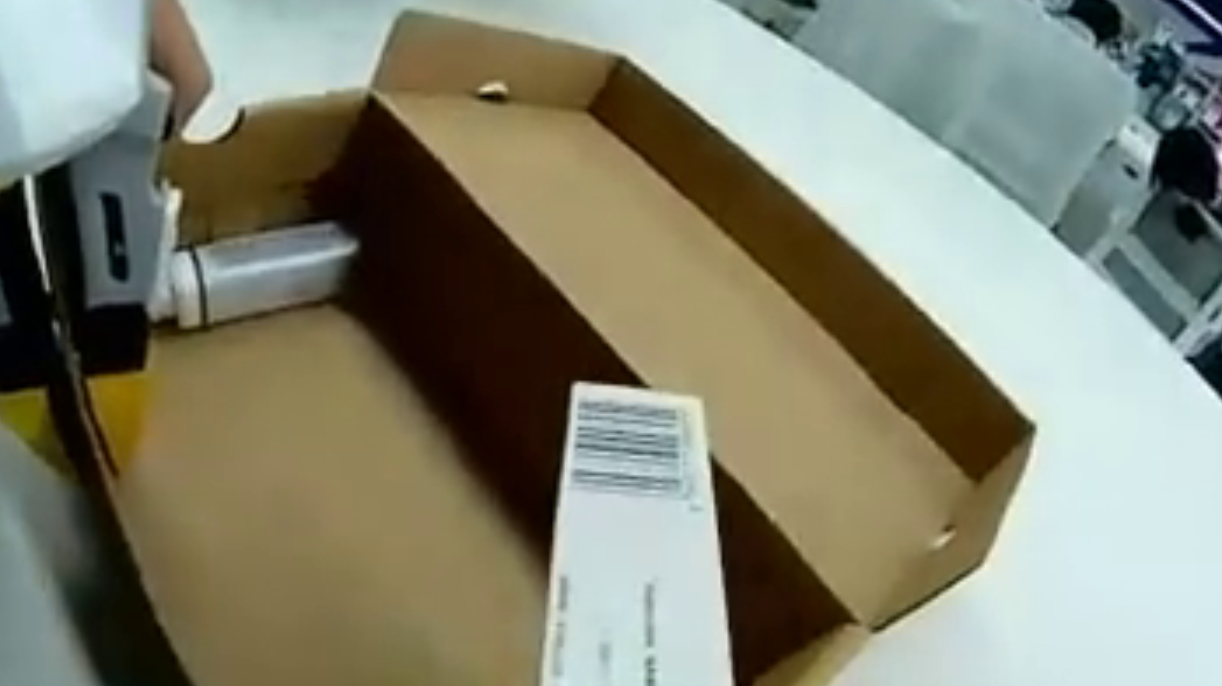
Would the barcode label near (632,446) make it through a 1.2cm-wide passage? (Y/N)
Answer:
N
